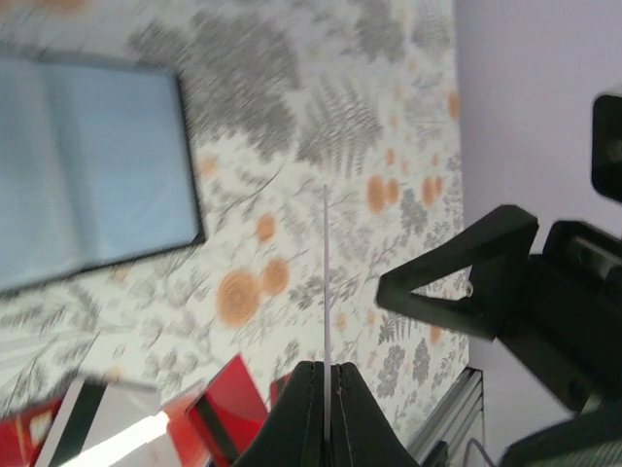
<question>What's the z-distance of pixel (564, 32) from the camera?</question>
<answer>Estimated at 61.7 centimeters.</answer>
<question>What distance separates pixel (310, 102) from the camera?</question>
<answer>Roughly 35.6 centimeters from the viewpoint.</answer>
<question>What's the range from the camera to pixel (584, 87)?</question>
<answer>It's about 61.0 centimeters away.</answer>
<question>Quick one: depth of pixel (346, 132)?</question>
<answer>Looks like 40.1 centimeters.</answer>
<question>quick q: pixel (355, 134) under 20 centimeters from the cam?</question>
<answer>No.</answer>
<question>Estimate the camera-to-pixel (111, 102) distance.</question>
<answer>The camera is 21.5 centimeters from pixel (111, 102).</answer>
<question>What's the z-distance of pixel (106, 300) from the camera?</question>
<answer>Close to 22.0 centimeters.</answer>
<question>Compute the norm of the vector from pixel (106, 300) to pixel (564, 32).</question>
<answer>Roughly 71.2 centimeters.</answer>
